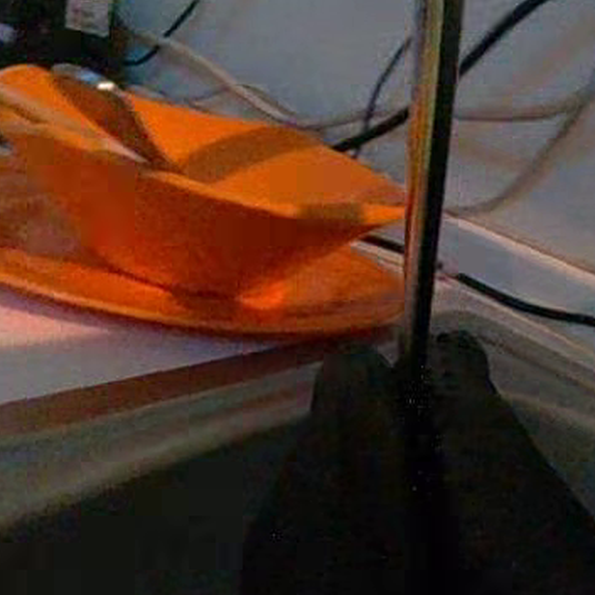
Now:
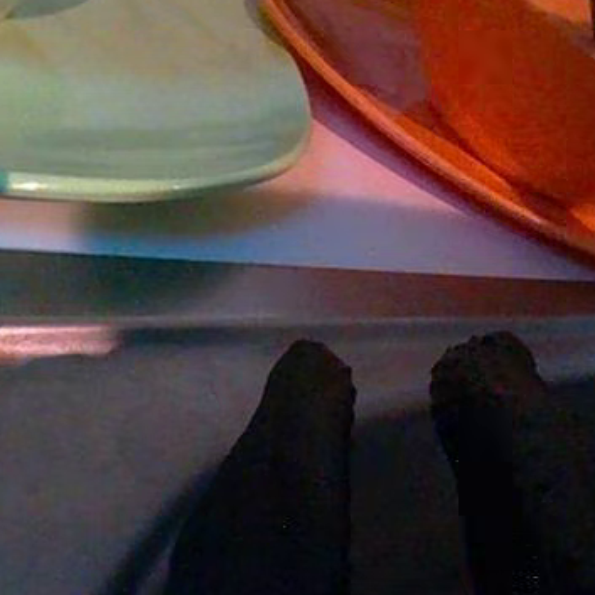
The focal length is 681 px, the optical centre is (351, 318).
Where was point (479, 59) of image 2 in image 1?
[90, 199]
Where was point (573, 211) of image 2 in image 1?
[239, 297]
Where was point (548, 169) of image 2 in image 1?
[191, 270]
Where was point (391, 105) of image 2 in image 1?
[40, 256]
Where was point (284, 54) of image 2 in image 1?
out of view
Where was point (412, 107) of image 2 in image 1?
[63, 252]
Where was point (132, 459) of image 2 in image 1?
out of view
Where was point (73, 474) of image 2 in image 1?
out of view
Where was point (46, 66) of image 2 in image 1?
out of view
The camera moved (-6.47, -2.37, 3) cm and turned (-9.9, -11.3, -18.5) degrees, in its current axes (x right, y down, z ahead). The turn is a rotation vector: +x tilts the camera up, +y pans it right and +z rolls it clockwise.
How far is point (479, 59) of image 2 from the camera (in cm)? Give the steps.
Same point in image 1: (90, 199)
Lens distortion: small
With the camera's turn undone = (90, 199) rotated by (9.9, 11.3, 18.5) degrees = (293, 26)
Parallax in x = 293 − 479 = -186 px
Pixels from centre = 293 − 351 = -58 px
Depth = (focal length × move right − pixels from centre × move ahead) ÷ parallax = (681 × (-6.47) − (-58) × 3) ÷ (-186) = (-4406.07 − (-174)) ÷ (-186) = -4232.07 ÷ (-186) = 22.8 cm
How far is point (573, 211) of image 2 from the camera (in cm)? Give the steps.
Same point in image 1: (239, 297)
Lens distortion: small
With the camera's turn undone = (239, 297) rotated by (9.9, 11.3, 18.5) degrees = (403, 166)
Parallax in x = 403 − 573 = -170 px
Pixels from centre = 403 − 351 = 52 px
Depth = (focal length × move right − pixels from centre × move ahead) ÷ parallax = (681 × (-6.47) − 52 × 3) ÷ (-170) = (-4406.07 − 156) ÷ (-170) = -4562.07 ÷ (-170) = 26.8 cm
